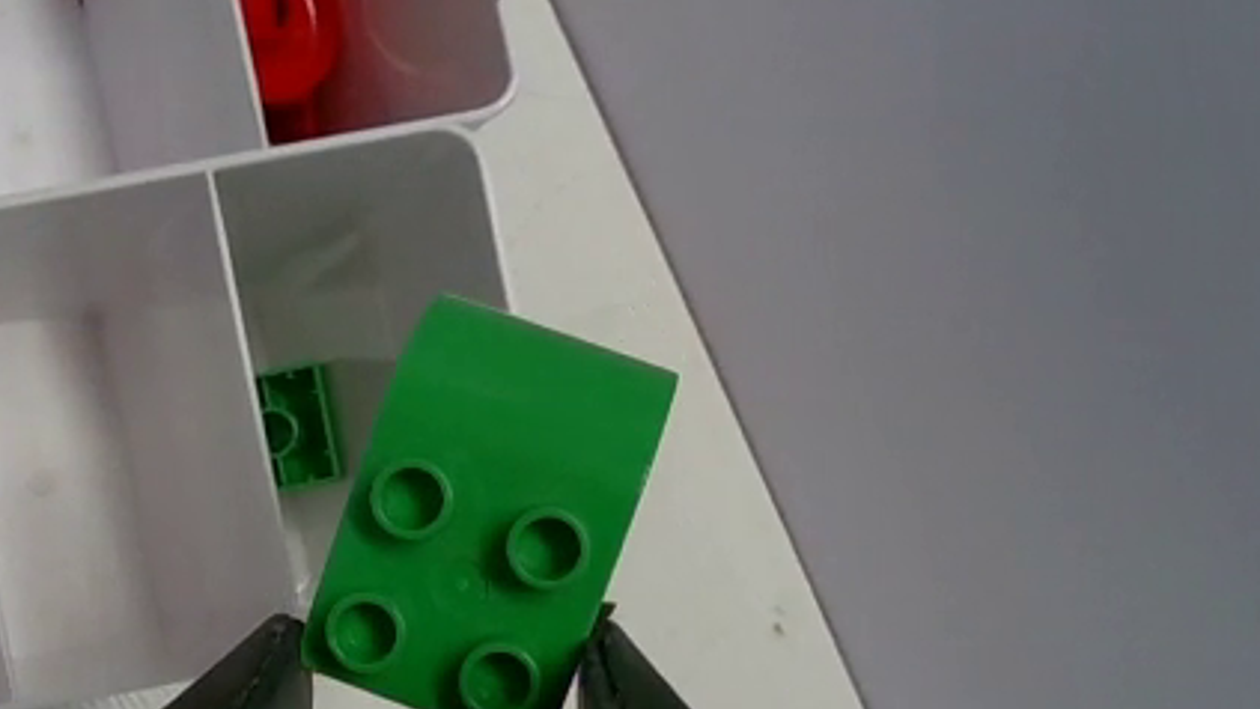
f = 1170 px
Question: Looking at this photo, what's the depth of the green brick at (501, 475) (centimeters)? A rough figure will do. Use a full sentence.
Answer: In this image, the depth of the green brick at (501, 475) is roughly 13 centimeters.

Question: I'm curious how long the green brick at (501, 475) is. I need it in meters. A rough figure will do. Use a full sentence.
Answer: A ruler laid along the green brick at (501, 475) would read about 0.05 meters.

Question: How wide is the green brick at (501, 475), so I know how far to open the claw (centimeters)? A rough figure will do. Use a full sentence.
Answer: In reality, the green brick at (501, 475) is 3 centimeters wide.

